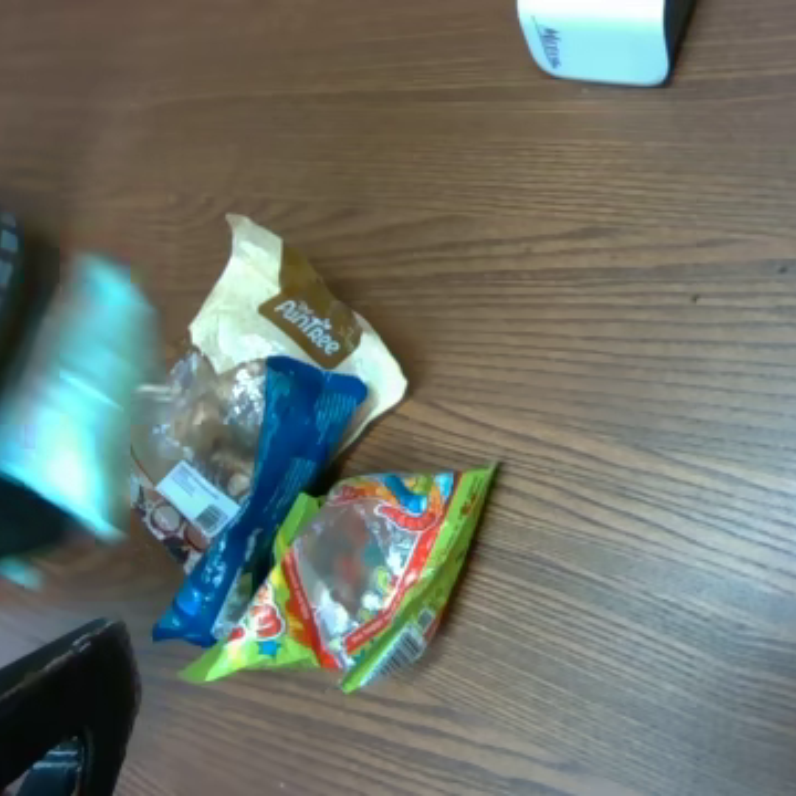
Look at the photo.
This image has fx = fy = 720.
Could you tell me the side and height adjustment to line the gripper up with the white barcode scanner at (600, 40)?
1: left by 6.7 cm, down by 8.6 cm
2: right by 6.7 cm, up by 8.6 cm
3: left by 6.7 cm, up by 8.6 cm
4: right by 6.7 cm, down by 8.6 cm
2: right by 6.7 cm, up by 8.6 cm
Would you need to slide right to line up with the blue packet at (315, 396)?
1: No
2: Yes
1: No
how far is the white barcode scanner at (600, 40) in front of gripper along the direction its pointing
1: 25.6 cm
2: 38.0 cm
2: 38.0 cm
From the tips of the fingers, how far forward along the approach axis is the blue packet at (315, 396)?
1: 21.3 cm
2: 33.5 cm
2: 33.5 cm
